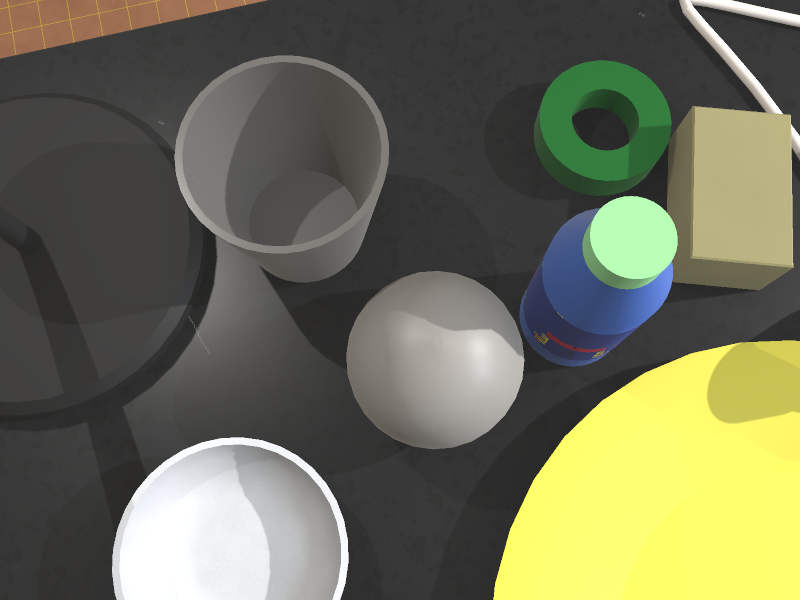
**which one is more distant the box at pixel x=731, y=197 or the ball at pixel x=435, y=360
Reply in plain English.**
Looks like the box.

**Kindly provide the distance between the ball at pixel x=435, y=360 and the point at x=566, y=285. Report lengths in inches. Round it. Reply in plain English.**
Just about 2 inches.

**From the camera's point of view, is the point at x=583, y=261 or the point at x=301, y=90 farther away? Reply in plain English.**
Farther: the point at x=301, y=90

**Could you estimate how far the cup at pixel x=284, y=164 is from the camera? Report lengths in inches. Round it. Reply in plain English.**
16 inches.

